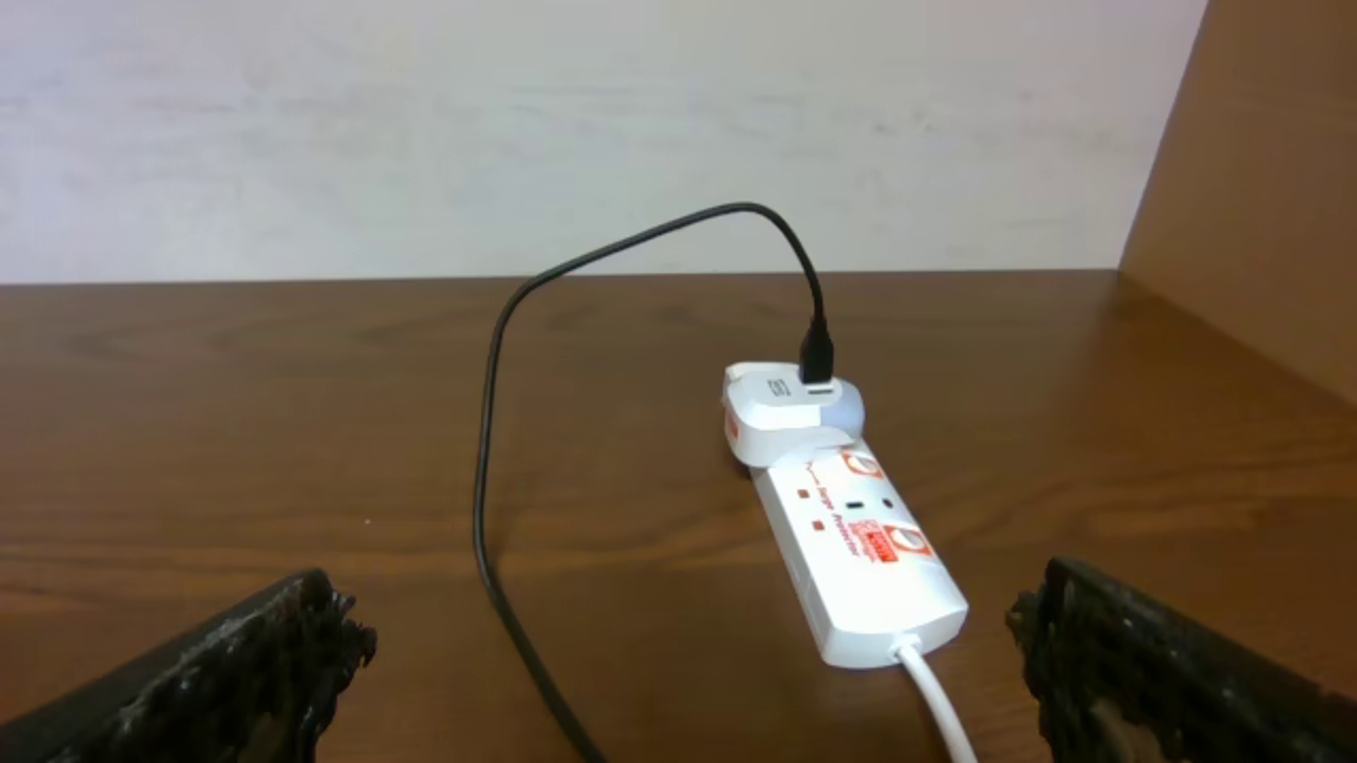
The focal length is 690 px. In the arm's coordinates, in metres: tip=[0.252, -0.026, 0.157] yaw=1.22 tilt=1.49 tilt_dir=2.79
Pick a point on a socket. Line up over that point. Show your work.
Socket: pixel (861, 539)
Spot straight below the gripper: below the image
Offset right in the image ~ 0.088 m
Offset up in the image ~ 0.173 m
Image right, in the arm's axes = (cos(yaw), sin(yaw)) = (cos(1.22), sin(1.22)) = (0.344, 0.939)
Image up, in the arm's axes = (-sin(yaw), cos(yaw)) = (-0.939, 0.344)
Move = offset right * image right + offset up * image up = 0.088 * (0.344, 0.939) + 0.173 * (-0.939, 0.344) = (-0.132, 0.142) m
Goal = tip + move = (0.252, -0.026) + (-0.132, 0.142) = (0.120, 0.116) m
Length of the move = sqrt((-0.132)**2 + 0.142**2) = 0.194 m
Already lined up (within 0.02 m)? 0.194 >= 0.02, so no
